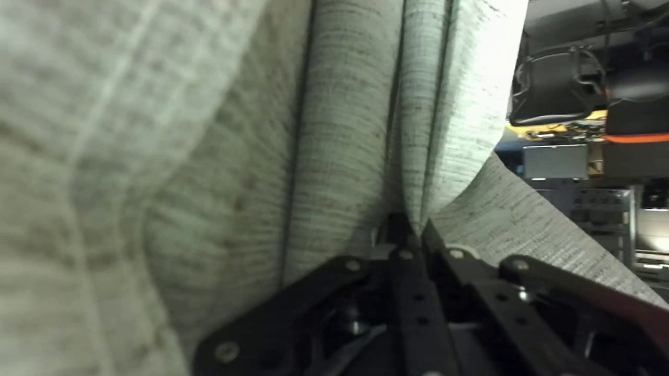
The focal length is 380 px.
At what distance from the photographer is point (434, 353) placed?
76 millimetres

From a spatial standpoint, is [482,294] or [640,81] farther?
[640,81]

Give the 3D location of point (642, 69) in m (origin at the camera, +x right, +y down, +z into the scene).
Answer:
(2.491, -0.976, 3.123)

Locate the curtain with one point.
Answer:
(344, 131)

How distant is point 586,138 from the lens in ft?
13.46

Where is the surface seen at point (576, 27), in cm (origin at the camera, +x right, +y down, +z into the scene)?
(213.2, -143.6, 340.5)

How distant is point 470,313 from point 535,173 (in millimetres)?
4923

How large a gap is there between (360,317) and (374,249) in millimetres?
25

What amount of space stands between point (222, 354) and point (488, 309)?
6.3cm

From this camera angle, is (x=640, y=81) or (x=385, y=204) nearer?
(x=385, y=204)

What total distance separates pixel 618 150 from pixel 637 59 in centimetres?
95.3

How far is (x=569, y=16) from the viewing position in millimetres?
3413

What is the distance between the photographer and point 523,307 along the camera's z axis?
0.309ft

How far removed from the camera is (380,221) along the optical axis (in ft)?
0.51

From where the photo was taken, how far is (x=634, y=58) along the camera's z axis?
128.70 inches

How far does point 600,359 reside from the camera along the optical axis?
101 mm

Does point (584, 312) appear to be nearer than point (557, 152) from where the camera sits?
Yes

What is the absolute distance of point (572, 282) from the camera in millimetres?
111
